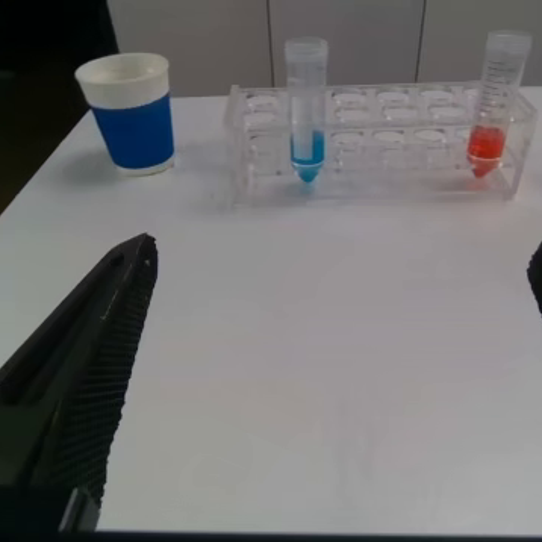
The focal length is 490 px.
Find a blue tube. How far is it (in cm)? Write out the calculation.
Pixel: (306, 114)
Edge pixels: (306, 38), (306, 182)
Apparent size = 182 − 38 = 144 px
Actual size ≈ 10.8 cm
Distance = focal length × actual size / apparent size = 490 × 10.8 / 144 = 36.8 cm
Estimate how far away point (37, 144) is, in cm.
223.1
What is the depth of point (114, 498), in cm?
23.0
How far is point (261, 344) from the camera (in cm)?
29.9
